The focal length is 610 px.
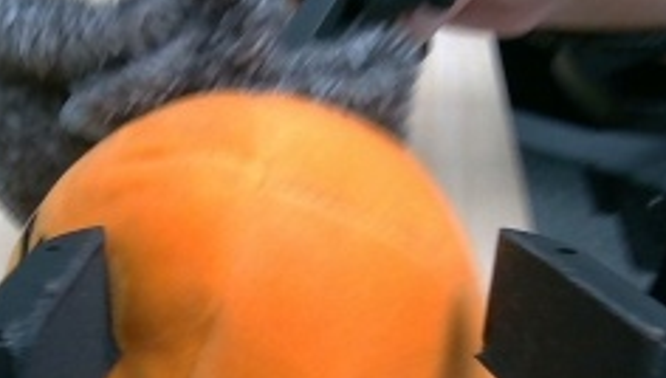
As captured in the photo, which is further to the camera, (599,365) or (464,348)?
(464,348)

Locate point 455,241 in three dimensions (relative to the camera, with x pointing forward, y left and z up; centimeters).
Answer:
(11.6, -2.2, -1.0)

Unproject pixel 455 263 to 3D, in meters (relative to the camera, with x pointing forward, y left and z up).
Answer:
(0.112, -0.021, -0.013)

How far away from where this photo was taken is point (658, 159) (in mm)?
1441

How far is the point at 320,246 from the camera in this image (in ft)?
0.298

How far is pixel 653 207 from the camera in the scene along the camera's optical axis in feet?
4.644

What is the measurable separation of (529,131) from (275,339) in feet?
4.768

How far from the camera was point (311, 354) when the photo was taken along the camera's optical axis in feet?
0.287

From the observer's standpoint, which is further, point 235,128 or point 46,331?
point 235,128

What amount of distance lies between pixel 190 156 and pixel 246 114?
2.2 centimetres

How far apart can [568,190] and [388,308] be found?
1.434 m

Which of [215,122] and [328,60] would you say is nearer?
[215,122]

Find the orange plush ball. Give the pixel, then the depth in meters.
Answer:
(261,325), 0.086 meters

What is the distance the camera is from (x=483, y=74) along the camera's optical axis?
0.428 m

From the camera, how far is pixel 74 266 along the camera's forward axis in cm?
7.8

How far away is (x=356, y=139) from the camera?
10.2 cm

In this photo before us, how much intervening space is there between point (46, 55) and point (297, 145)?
62 mm

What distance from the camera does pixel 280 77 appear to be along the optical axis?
13.6cm
